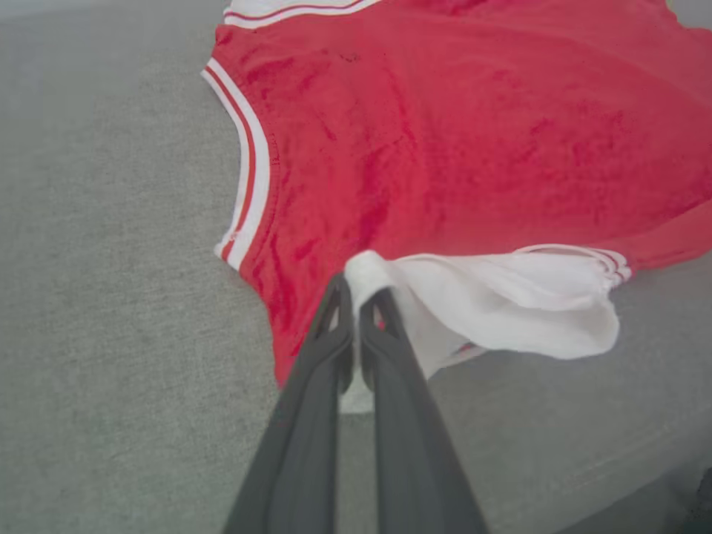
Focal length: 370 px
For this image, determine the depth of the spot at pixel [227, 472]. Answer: 15.5cm
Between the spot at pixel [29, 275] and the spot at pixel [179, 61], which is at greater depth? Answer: the spot at pixel [179, 61]
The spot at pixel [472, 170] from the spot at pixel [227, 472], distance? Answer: 20.4cm
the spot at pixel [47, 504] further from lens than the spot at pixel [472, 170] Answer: no
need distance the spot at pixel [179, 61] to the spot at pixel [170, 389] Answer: 23.9cm
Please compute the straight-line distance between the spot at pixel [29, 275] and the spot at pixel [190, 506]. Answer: 13.9cm
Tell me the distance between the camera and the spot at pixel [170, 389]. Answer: 16.5cm
